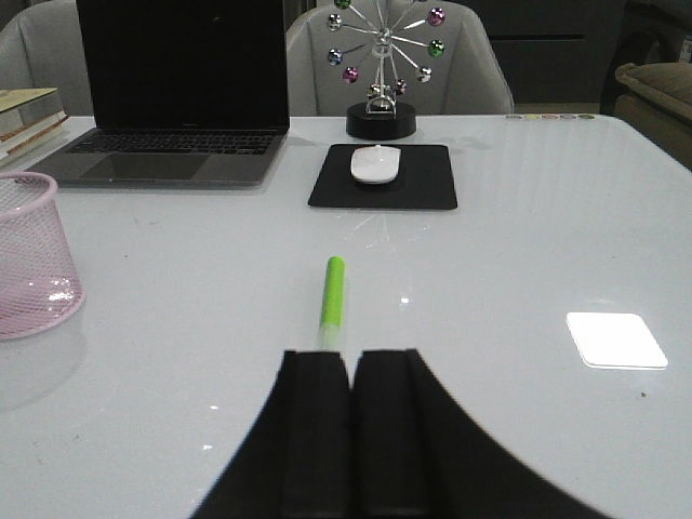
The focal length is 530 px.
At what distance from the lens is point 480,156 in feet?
2.316

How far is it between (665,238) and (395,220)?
0.254 meters

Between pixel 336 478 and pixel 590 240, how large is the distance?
0.486m

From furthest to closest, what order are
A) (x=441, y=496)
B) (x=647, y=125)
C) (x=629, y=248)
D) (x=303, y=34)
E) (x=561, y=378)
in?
(x=647, y=125) > (x=303, y=34) > (x=629, y=248) > (x=561, y=378) > (x=441, y=496)

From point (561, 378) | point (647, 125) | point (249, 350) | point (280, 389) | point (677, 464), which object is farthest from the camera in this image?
point (647, 125)

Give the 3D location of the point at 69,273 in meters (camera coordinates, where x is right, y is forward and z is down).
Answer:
(-0.214, 0.420, 0.020)

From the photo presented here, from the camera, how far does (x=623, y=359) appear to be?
361 mm

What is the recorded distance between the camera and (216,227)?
1.785 ft

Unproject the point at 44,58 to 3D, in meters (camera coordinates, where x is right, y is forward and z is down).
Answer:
(-0.631, 1.140, -0.399)

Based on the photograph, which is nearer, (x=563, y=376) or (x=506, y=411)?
(x=506, y=411)

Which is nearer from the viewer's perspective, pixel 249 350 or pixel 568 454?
pixel 568 454

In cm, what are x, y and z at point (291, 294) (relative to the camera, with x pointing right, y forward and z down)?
(-4.2, 43.8, 3.9)

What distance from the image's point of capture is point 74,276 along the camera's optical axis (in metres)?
0.427

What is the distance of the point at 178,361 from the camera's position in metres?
0.370

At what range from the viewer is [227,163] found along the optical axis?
0.677 meters

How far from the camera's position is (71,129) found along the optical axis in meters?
0.852

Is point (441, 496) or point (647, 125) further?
point (647, 125)

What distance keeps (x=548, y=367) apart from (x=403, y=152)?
42.1 centimetres

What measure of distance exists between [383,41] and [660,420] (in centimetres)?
58.6

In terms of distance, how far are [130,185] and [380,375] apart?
0.604 meters

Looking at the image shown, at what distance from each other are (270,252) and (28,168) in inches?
15.25

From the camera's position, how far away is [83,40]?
78.4cm

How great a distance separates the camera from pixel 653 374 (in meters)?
0.349
